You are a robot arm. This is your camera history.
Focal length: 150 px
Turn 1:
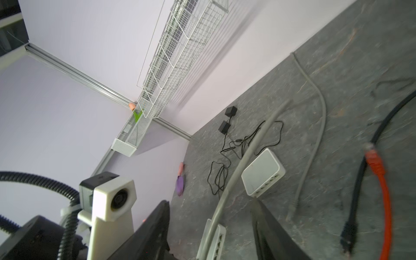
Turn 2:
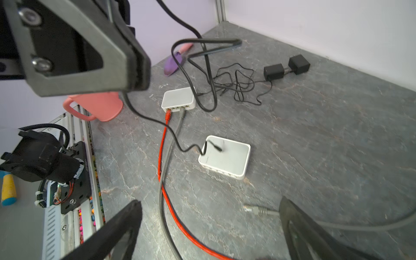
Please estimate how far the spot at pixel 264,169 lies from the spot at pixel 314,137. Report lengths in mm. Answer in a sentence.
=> The real-world distance between the spot at pixel 264,169 and the spot at pixel 314,137 is approximately 130 millimetres.
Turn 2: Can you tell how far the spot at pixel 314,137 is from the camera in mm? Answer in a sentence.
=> The camera sees the spot at pixel 314,137 at a depth of 318 millimetres.
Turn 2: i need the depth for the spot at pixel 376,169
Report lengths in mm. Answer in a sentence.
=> The camera depth at the spot at pixel 376,169 is 264 millimetres.
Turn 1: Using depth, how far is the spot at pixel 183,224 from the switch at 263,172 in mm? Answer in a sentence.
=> The actual distance between the spot at pixel 183,224 and the switch at 263,172 is close to 420 millimetres.
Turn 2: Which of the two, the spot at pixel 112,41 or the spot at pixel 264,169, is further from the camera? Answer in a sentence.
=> Given the spot at pixel 112,41 and the spot at pixel 264,169, the farther one from the lens is the spot at pixel 264,169.
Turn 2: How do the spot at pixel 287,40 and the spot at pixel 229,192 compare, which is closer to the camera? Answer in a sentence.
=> Comparing the spot at pixel 287,40 and the spot at pixel 229,192, the smaller distance from the camera belongs to the spot at pixel 229,192.
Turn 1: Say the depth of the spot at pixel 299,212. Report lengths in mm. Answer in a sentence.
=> The distance between the lens and the spot at pixel 299,212 is 268 millimetres.
